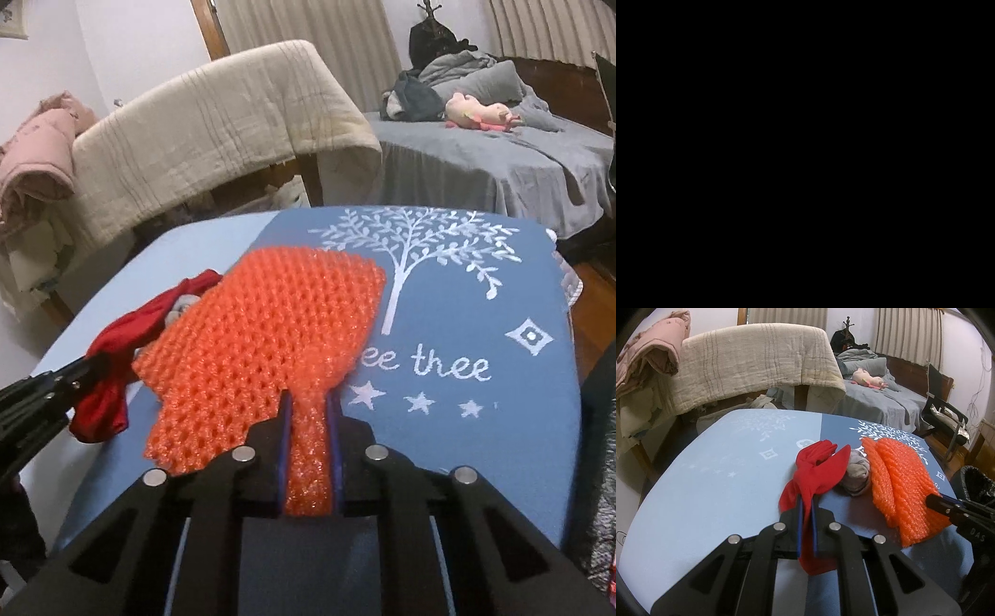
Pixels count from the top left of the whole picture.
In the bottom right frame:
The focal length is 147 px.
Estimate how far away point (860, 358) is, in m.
1.281
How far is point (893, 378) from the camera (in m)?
1.394
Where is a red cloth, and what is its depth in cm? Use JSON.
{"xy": [820, 471], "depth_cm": 14.0}
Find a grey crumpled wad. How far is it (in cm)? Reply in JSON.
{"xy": [856, 474], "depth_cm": 15.6}
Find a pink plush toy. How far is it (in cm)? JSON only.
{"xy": [869, 379], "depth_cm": 98.4}
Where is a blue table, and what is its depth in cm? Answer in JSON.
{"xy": [715, 478], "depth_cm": 18.2}
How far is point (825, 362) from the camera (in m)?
0.475
